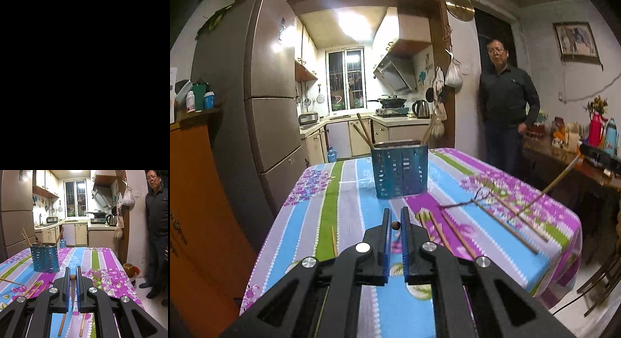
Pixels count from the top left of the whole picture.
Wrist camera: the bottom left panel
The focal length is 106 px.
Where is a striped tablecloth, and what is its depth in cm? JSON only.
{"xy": [96, 260], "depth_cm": 62.5}
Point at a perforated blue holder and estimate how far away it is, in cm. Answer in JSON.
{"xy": [45, 260], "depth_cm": 49.9}
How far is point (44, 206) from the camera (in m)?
3.127
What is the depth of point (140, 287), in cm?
121.1
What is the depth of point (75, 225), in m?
3.135
